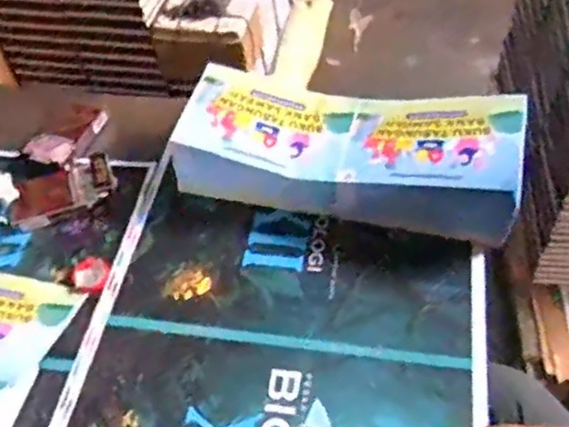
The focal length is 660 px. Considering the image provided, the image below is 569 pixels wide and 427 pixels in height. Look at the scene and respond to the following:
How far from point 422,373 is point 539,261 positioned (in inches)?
32.14

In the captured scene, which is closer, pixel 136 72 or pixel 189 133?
pixel 189 133

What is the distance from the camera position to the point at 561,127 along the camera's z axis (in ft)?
3.453

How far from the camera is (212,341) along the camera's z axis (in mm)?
553

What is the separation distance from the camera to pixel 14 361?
1.741 feet

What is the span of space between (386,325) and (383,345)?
0.019 m

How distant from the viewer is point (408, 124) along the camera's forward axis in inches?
23.49

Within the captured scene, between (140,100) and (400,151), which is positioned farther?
(140,100)

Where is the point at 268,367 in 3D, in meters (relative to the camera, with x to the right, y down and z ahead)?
(-0.012, 0.122, 0.533)

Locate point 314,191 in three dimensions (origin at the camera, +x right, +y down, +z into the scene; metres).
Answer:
(0.028, -0.020, 0.596)

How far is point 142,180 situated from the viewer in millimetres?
671

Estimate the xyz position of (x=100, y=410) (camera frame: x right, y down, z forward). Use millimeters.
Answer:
(-140, 151, 517)

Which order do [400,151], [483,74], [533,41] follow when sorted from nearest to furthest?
[400,151]
[533,41]
[483,74]

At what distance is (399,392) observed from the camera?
0.516 metres

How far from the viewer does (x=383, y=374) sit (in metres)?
0.525

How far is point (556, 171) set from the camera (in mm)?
1117

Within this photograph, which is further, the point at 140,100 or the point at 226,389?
the point at 140,100

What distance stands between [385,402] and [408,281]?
11.3 cm

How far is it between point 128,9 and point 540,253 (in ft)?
3.413

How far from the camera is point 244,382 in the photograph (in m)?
0.528

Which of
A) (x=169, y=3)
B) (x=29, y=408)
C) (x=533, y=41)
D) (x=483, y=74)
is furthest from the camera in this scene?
(x=483, y=74)

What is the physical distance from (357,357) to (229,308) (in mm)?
119

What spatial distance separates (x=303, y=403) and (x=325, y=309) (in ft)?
0.277
